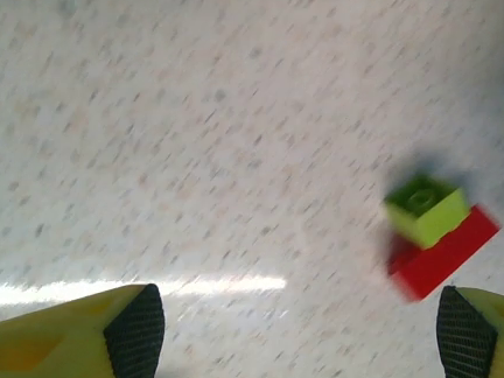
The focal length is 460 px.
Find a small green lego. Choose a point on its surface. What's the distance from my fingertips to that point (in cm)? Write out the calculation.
Where the fingertips would meet: pixel (300, 309), depth ≈ 9.3 cm
Small green lego: pixel (427, 208), depth ≈ 24.6 cm
Ahead = object depth − fingertip depth = 24.6 − 9.3 = 15.3 cm
Right of the fingertips ≈ 7.1 cm
Down from the fingertips ≈ 0.1 cm
Total distance = √(ahead² + right² + down²) = √(15.3² + 7.1² + 0.1²) = 16.9 cm
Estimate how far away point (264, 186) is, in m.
0.231
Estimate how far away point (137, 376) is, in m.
0.080
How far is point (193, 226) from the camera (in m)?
0.220
